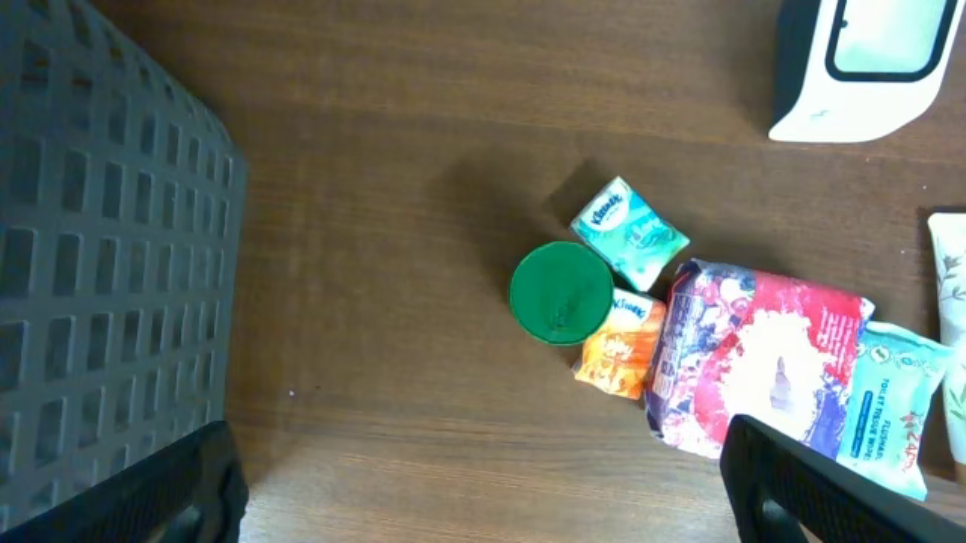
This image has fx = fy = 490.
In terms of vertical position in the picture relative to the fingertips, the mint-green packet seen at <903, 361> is further up.
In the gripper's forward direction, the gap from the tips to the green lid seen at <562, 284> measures 0.205 meters.
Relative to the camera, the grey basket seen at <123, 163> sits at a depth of 0.241 meters.
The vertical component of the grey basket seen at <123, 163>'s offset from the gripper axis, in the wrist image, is 0.015 meters up.
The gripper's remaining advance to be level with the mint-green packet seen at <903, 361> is 0.212 meters.
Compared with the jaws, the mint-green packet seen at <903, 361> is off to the right.
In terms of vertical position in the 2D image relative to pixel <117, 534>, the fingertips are further up.
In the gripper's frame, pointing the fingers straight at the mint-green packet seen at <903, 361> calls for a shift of 0.298 meters to the right and 0.136 meters down.
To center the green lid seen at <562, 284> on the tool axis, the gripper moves 0.049 meters to the right and 0.071 meters down.
